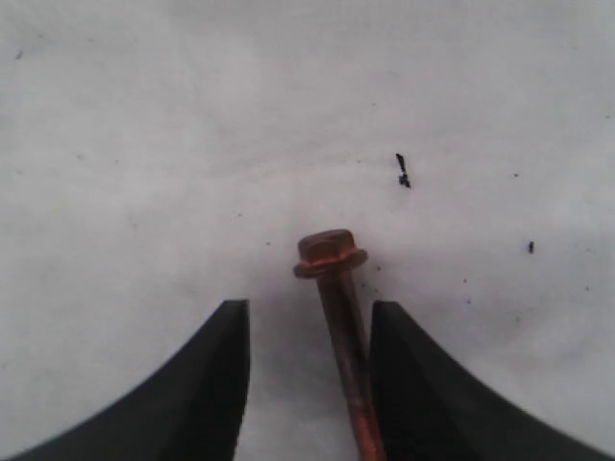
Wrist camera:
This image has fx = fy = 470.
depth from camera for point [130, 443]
62 mm
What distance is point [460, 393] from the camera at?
77 mm
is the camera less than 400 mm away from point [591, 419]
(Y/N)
Y
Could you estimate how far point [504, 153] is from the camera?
148 mm
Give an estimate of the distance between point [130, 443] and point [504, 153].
129 mm
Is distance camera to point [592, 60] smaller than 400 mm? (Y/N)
Y
